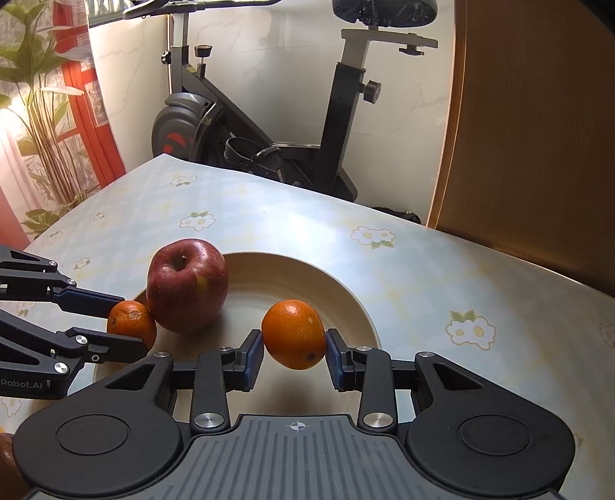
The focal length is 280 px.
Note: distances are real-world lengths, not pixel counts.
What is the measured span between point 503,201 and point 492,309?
131 millimetres

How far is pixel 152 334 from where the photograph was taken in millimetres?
175

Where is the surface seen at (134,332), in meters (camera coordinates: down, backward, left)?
(0.041, -0.163, 0.105)

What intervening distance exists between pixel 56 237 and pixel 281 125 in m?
0.889

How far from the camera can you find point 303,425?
0.054 meters

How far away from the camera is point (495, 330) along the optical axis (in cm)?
18.9

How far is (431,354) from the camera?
89 mm

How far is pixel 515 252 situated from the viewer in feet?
0.893

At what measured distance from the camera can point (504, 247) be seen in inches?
10.95

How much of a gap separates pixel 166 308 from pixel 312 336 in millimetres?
101

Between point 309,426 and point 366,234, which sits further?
point 366,234

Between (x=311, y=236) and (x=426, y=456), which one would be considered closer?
(x=426, y=456)

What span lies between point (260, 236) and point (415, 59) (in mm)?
757

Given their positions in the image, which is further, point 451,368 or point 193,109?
point 193,109

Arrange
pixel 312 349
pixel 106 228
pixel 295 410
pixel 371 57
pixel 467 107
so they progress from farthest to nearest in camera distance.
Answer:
pixel 371 57 → pixel 106 228 → pixel 467 107 → pixel 295 410 → pixel 312 349

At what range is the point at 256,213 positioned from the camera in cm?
32.8

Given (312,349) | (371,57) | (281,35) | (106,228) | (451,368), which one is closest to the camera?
(451,368)

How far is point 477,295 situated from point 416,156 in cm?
75.4

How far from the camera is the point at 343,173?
0.756 metres

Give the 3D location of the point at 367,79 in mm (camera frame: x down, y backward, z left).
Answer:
(-587, -731, -222)

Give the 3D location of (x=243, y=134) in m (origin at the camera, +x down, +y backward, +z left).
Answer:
(-0.397, -0.772, 0.152)

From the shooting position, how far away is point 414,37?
39.0cm

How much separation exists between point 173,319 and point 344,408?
0.402ft
